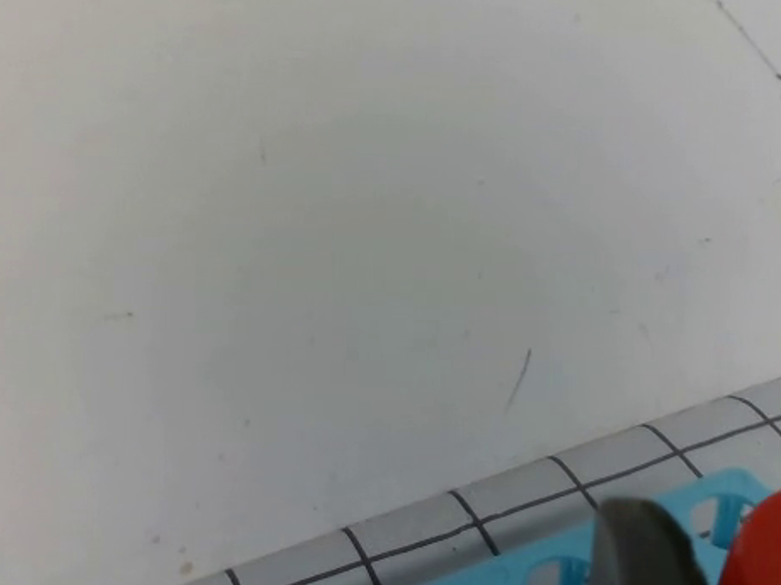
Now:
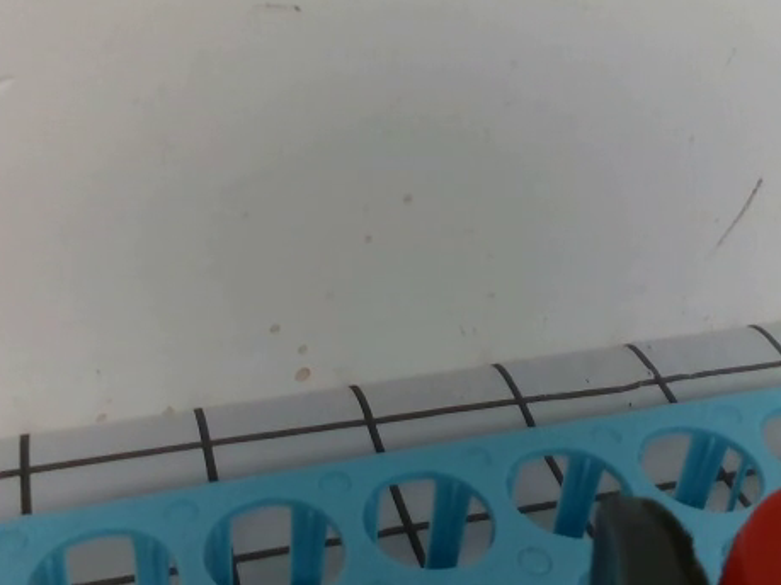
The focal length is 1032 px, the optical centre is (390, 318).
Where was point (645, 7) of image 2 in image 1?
[403, 258]
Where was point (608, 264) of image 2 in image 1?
[421, 436]
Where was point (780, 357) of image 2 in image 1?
[572, 484]
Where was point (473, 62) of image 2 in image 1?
[277, 321]
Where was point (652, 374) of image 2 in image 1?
[471, 518]
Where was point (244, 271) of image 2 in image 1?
[121, 504]
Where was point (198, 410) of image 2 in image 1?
out of view
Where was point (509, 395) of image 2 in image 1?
[356, 557]
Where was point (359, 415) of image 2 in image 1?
out of view
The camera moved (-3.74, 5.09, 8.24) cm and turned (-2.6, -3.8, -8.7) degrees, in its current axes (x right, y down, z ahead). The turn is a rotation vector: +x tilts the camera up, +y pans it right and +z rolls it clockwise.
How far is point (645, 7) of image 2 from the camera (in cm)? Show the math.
Match in image 1: (403, 258)
Lens distortion: small
Without the rotation = (403, 258) rotated by (2.6, 3.8, 8.7) degrees = (484, 219)
Shift in y = 219 - 7 = 212 px
Pixels from centre = 219 - 318 = -99 px
Depth = (focal length · move down - pixels from centre · move ahead) / shift = (1032 · 5.09 - (-99) · 8.24) / 212 = (5252.88 - (-815.76)) / 212 = 6068.64 / 212 = 28.6 cm
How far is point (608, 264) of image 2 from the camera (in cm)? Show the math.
Match in image 1: (421, 436)
Lens distortion: small
Without the rotation = (421, 436) rotated by (2.6, 3.8, 8.7) degrees = (475, 398)
Shift in y = 398 - 264 = 134 px
Pixels from centre = 398 - 318 = 80 px
Depth = (focal length · move down - pixels from centre · move ahead) / shift = (1032 · 5.09 - 80 · 8.24) / 134 = (5252.88 - 659.2) / 134 = 4593.68 / 134 = 34.3 cm
